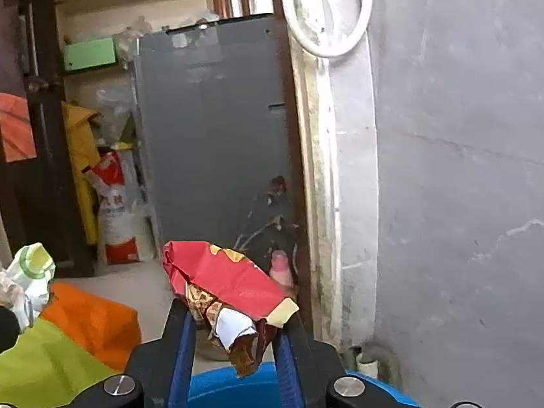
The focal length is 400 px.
### I'm curious how wide the crushed red snack wrapper is. Give it in centimeters.
about 2.3 cm

### how far away is the crushed red snack wrapper from the camera in this shot
Give it in centimeters.
about 11.1 cm

